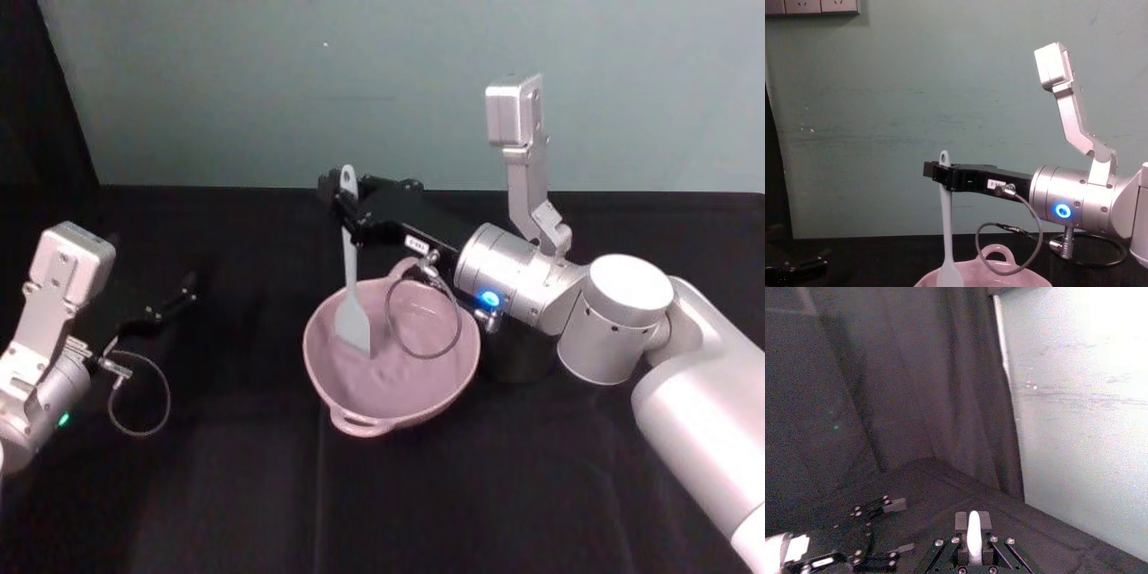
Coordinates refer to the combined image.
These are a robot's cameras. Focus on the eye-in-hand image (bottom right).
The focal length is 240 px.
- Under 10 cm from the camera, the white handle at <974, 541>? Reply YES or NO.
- NO
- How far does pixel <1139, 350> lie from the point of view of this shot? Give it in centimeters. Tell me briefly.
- The distance between the lens and pixel <1139, 350> is 49.6 cm.
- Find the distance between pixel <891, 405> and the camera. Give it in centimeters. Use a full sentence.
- In this image, the depth of pixel <891, 405> is roughly 75.5 cm.
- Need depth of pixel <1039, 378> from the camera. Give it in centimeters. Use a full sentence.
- The distance between the camera and pixel <1039, 378> comes out to 71.3 cm.
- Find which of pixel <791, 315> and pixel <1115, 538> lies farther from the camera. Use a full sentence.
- From the camera's viewpoint, the farther of pixel <791, 315> and pixel <1115, 538> is pixel <1115, 538>.
